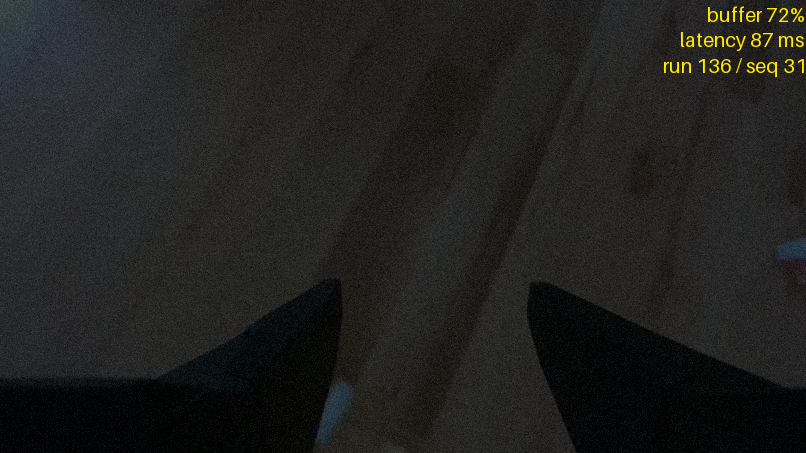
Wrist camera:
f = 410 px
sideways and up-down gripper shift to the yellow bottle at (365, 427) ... left by 2.9 centimetres, then down by 9.7 centimetres
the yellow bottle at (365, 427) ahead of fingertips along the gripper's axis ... 5.1 centimetres
